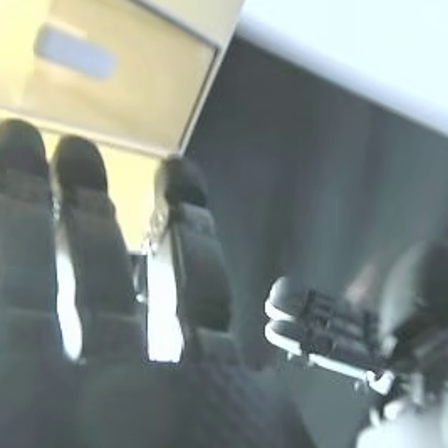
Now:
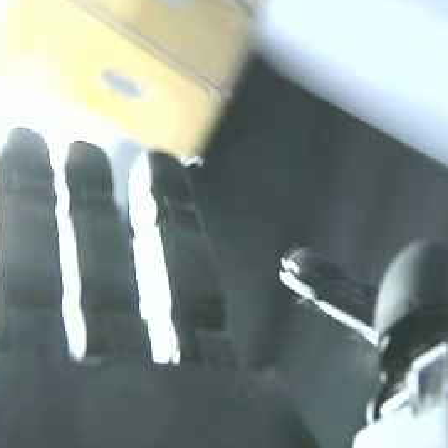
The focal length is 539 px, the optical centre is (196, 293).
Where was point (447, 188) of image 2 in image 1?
[440, 161]
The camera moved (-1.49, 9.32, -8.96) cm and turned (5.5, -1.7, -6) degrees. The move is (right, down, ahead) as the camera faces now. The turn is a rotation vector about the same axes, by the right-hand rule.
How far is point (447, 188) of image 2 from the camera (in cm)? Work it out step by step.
In image 1: (440, 161)
Lens distortion: small
Corrected for the turn = (440, 161) rotated by (-5.5, 1.7, 6) degrees = (465, 240)
Parallax in y = 240 - 188 = 52 px
Pixels from centre = 240 - 293 = -53 px
Depth = (focal length * move down - pixels from centre * move ahead) / parallax = (539 * 9.32 - (-53) * (-8.96)) / 52 = (5023.48 - 474.88) / 52 = 4548.6 / 52 = 87.5 cm
